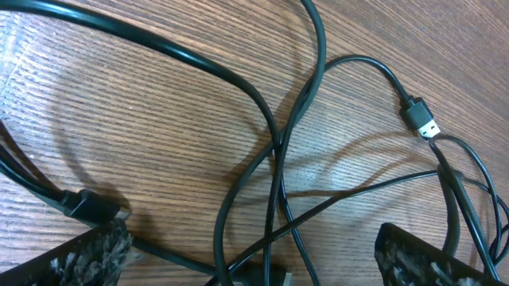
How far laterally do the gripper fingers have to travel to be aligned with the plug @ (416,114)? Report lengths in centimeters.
10.5 centimeters right
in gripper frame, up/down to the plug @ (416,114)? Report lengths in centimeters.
1.6 centimeters up
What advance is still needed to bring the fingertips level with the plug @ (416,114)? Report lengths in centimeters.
About 8.7 centimeters
